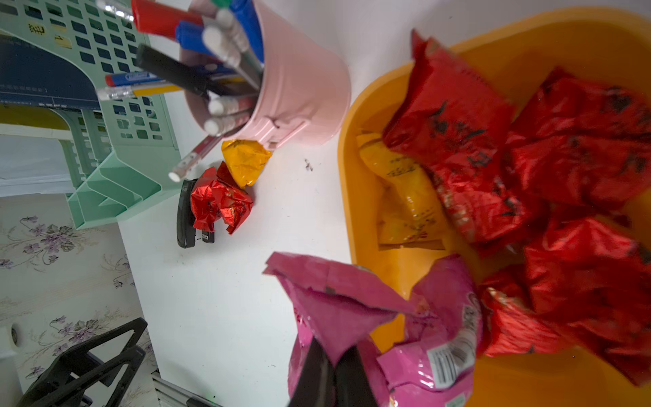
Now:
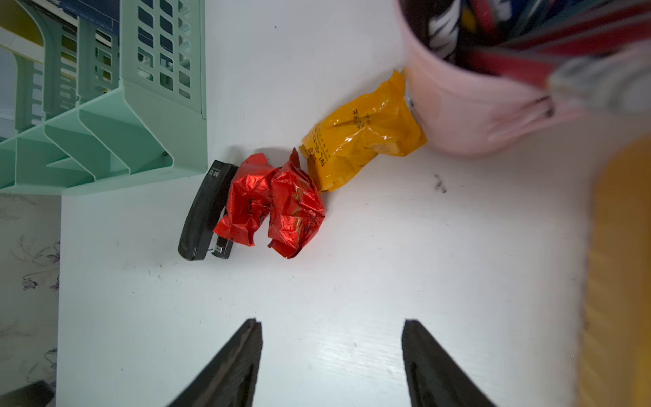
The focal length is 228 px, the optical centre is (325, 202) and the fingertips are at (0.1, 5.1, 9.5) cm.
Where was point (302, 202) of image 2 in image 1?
[233, 197]
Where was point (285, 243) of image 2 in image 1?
[231, 225]
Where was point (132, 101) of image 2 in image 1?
[122, 157]
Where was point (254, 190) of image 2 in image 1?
[206, 196]
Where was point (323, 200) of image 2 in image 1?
[251, 192]
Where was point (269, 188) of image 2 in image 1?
[213, 192]
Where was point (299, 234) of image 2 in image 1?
[234, 218]
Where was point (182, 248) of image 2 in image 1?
[179, 241]
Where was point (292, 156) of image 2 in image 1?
[219, 169]
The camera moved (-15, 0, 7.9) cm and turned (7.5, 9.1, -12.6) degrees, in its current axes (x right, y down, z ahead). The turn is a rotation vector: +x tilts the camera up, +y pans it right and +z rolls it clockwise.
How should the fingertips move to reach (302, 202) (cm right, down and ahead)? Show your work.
Same point in image 1: (233, 197)
Lens distortion: small
With the camera's turn undone = (233, 197) rotated by (-7.5, -9.1, 12.6) degrees = (188, 202)
Parallax in x = 188 - 302 = -114 px
Pixels from centre = 188 - 325 = -137 px
Depth = (focal length * move right - pixels from centre * move ahead) / parallax = (228 * (-15) - (-137) * 7.9) / (-114) = (-3420 - (-1082.3)) / (-114) = -2337.7 / (-114) = 20.5 cm
Right of the camera = (x - centre x) * depth / focal length = (302 - 325) * 20.5 / 228 = -2.1 cm
Down from the camera = (y - centre y) * depth / focal length = (202 - 202) * 20.5 / 228 = 0.0 cm
From the fingertips = (right, down, depth) - fingertips = (-2.1, 0.0, 20.5) - (0.1, 5.1, 9.5) = (-2.2, -5.1, 11.0) cm
Between the fingers? no
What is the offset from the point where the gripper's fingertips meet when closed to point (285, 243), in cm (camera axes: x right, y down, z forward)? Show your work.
Same point in image 1: (231, 225)
Lens distortion: small
With the camera's turn undone = (231, 225) rotated by (-7.5, -9.1, 12.6) degrees = (177, 231)
Parallax in x = 177 - 285 = -108 px
Pixels from centre = 177 - 325 = -148 px
Depth = (focal length * move right - pixels from centre * move ahead) / parallax = (228 * (-15) - (-148) * 7.9) / (-108) = (-3420 - (-1169.2)) / (-108) = -2250.8 / (-108) = 20.8 cm
Right of the camera ≈ -3.6 cm
Down from the camera ≈ 3.5 cm
From the fingertips = (right, down, depth) - fingertips = (-3.6, 3.5, 20.8) - (0.1, 5.1, 9.5) = (-3.7, -1.6, 11.3) cm
Between the fingers? no
